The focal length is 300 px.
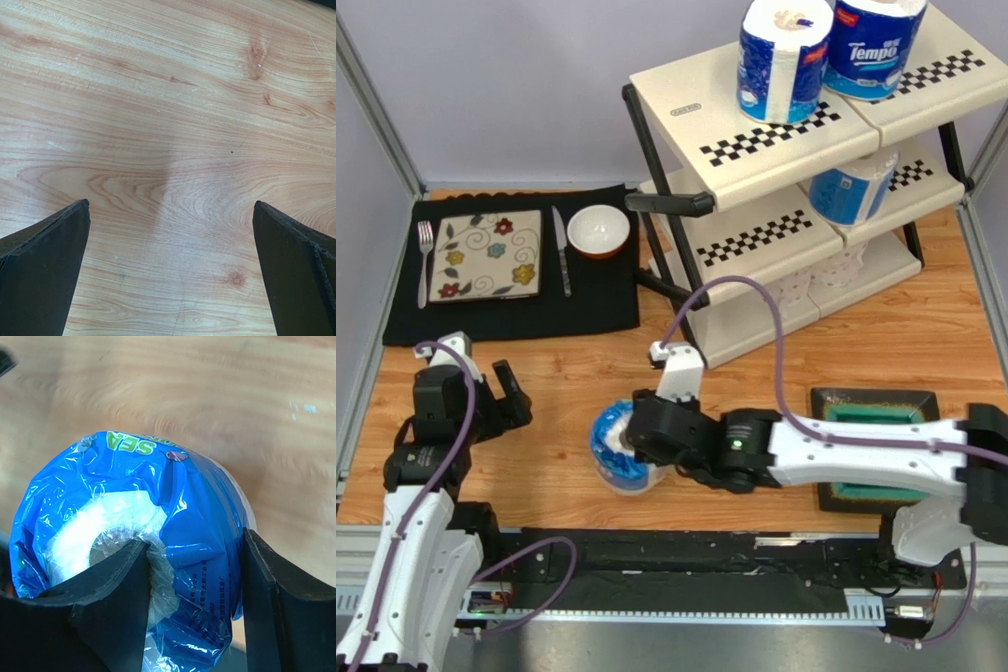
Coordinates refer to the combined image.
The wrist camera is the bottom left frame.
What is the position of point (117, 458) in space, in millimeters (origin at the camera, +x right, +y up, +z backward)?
(-22, 21, -138)

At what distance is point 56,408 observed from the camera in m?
0.32

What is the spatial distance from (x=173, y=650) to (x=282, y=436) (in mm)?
185

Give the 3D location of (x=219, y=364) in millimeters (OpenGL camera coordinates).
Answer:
(44, 120, -255)

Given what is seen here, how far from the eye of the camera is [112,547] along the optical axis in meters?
0.14

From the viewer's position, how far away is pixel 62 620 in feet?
0.18

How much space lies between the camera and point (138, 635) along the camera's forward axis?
11.4cm

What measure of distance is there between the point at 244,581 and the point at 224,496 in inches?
1.56

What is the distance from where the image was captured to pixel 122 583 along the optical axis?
9.0 centimetres

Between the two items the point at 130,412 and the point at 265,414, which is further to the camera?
the point at 130,412

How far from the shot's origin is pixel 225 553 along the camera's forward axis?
120 mm

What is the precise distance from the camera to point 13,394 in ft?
1.12

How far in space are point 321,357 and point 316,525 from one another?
13.3 centimetres

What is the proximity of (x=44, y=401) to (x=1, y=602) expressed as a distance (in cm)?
32.6

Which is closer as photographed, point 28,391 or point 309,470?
point 309,470

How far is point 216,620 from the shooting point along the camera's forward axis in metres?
0.12

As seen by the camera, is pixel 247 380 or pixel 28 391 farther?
pixel 28 391
